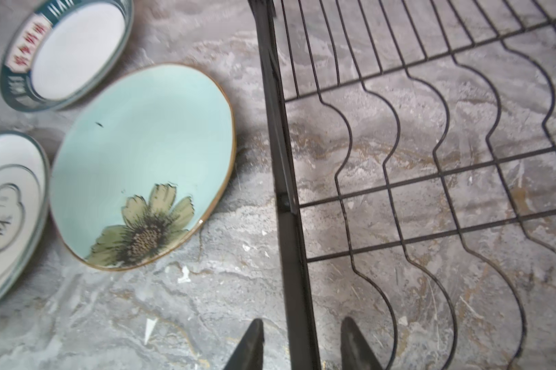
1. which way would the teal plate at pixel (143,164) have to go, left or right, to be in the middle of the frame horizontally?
Right
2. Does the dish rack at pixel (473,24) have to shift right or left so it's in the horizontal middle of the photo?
Left
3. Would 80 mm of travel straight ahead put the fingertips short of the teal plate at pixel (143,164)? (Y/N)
Y
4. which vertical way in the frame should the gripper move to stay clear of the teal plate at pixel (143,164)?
Down
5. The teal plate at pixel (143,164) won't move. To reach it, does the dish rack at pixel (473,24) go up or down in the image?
Down
